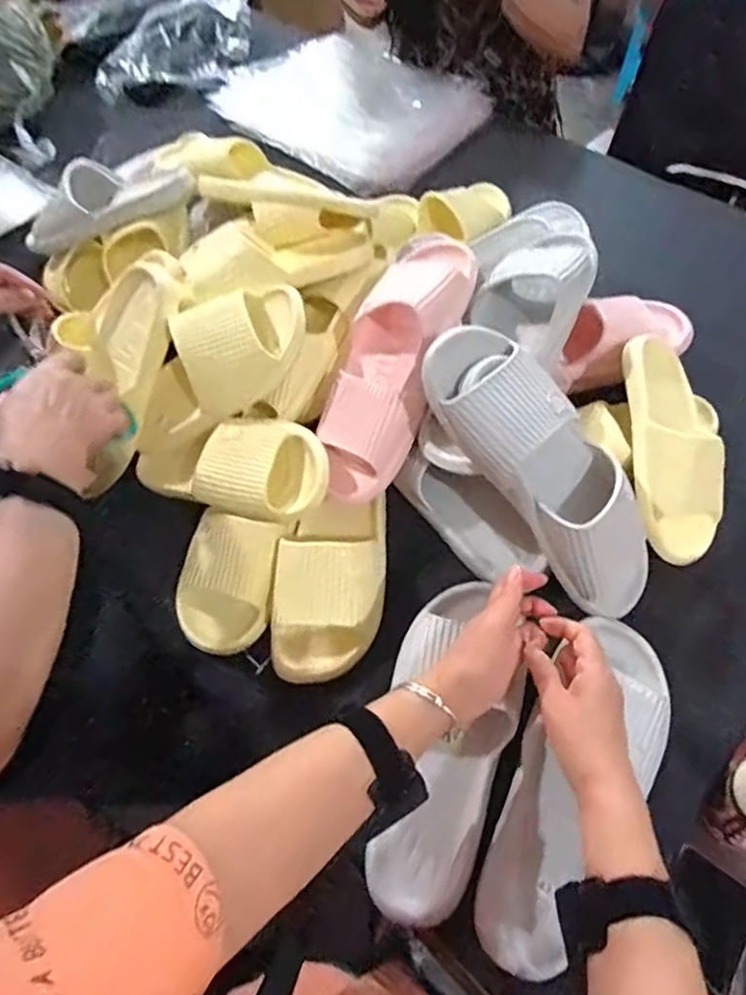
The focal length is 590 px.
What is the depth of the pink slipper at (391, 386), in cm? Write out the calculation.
Edge pixels: (441, 235), (335, 499)
Physical span parallel to the image plane ≈ 29.4 cm
Span in the image = √((441 − 335)² + (499 − 235)²) = 284 px
Distance from the camera = focal length × physical span / span in the image = 590 × 29.4 / 284 = 61.1 cm
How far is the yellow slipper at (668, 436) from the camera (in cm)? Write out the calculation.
Edge pixels: (663, 341), (685, 566)
Physical span parallel to the image plane ≈ 23.1 cm
Span in the image = √((685 − 663)² + (566 − 341)²) = 226 px
Distance from the camera = focal length × physical span / span in the image = 590 × 23.1 / 226 = 60.3 cm
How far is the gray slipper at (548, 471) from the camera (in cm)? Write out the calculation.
Edge pixels: (441, 334), (641, 596)
Physical span parallel to the image plane ≈ 29.8 cm
Span in the image = √((641 − 441)² + (596 − 334)²) = 330 px
Distance from the camera = focal length × physical span / span in the image = 590 × 29.8 / 330 = 53.3 cm
